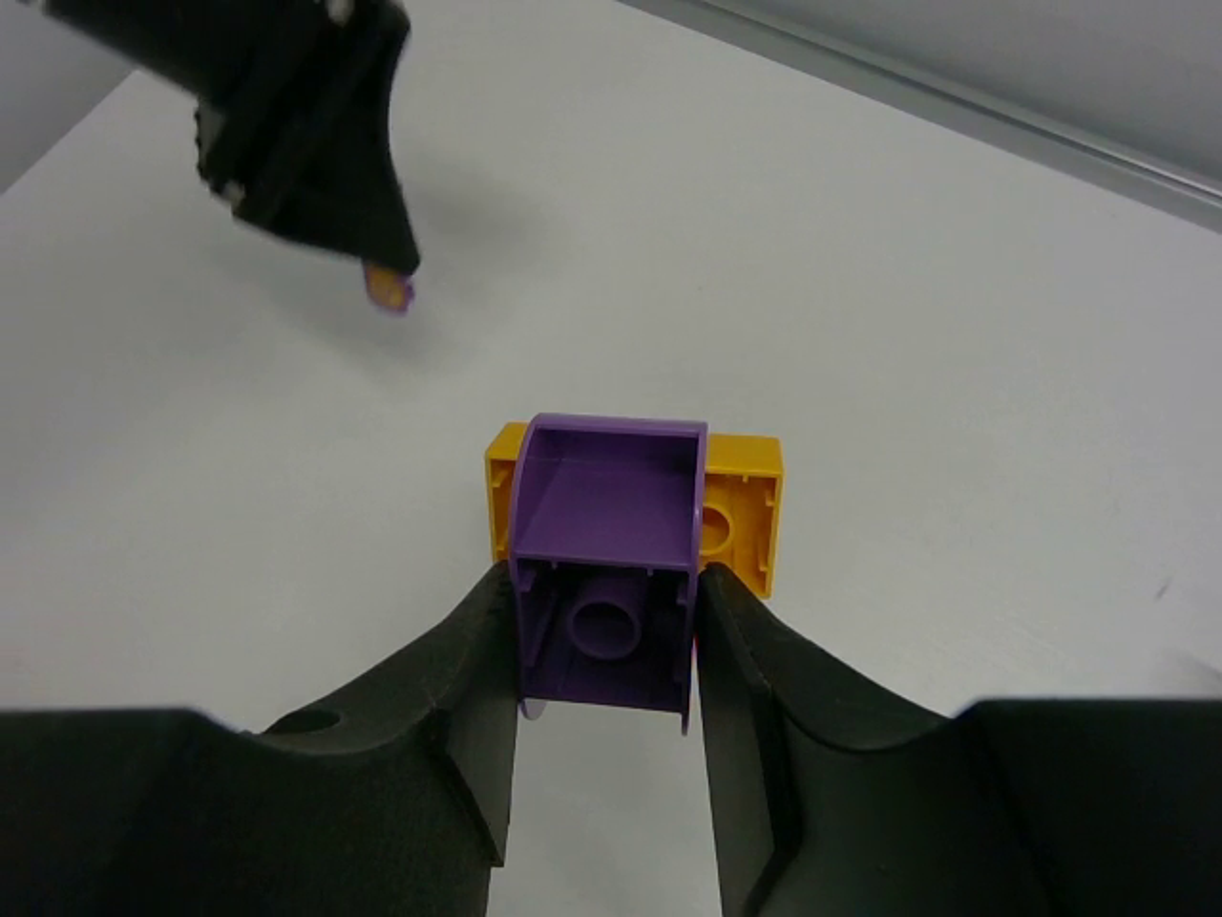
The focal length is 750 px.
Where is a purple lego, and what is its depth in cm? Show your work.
Position in the image: (608, 488)
Opposite edges: (592, 701), (612, 419)
Apparent span = sqrt((612 - 592)^2 + (701 - 419)^2) = 283 px
Physical span ≈ 5.1 cm
Distance = focal length * physical span / apparent span = 750 * 5.1 / 283 = 13.5 cm
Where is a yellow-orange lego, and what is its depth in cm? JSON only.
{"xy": [745, 472], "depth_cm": 14.5}
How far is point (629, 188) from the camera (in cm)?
50.3
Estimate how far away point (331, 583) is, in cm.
43.1
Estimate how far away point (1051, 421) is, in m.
0.404
